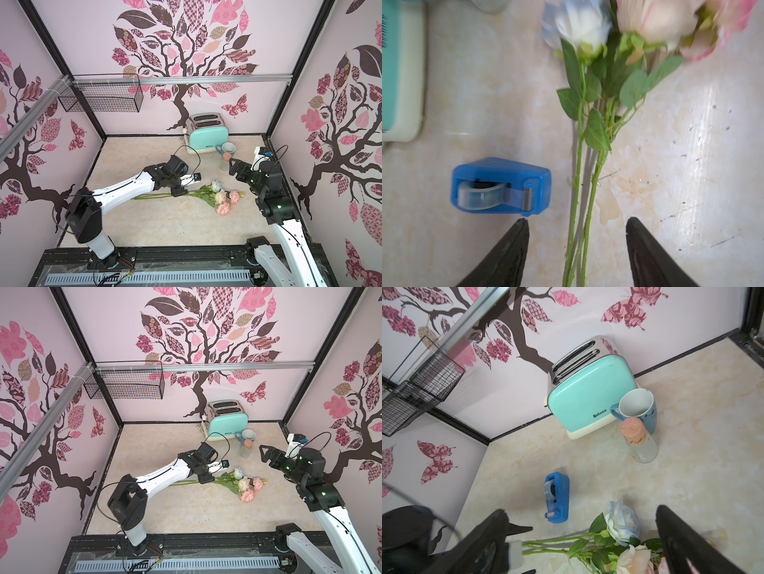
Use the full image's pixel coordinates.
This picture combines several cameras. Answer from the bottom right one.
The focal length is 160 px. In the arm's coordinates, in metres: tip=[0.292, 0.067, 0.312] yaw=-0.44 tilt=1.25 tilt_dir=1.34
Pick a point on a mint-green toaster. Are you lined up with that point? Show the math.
Mint-green toaster: at (588, 396)
Where the gripper would land if it went straight down: (671, 558)
Gap right in the picture: about -0.081 m
Gap up in the picture: about 0.325 m
Picture right, in the arm's axes = (cos(yaw), sin(yaw)) = (cos(-0.44), sin(-0.44)) = (0.905, -0.426)
Picture up, in the arm's axes = (-sin(yaw), cos(yaw)) = (0.426, 0.905)
Move = gap right * picture right + gap up * picture up = -0.081 * (0.905, -0.426) + 0.325 * (0.426, 0.905) = (0.065, 0.329) m
Target = tip + move = (0.292, 0.067) + (0.065, 0.329) = (0.357, 0.396) m
Distance to move = sqrt(0.065^2 + 0.329^2) = 0.335 m
Lined up (within 0.02 m)? 0.335 >= 0.02, so no
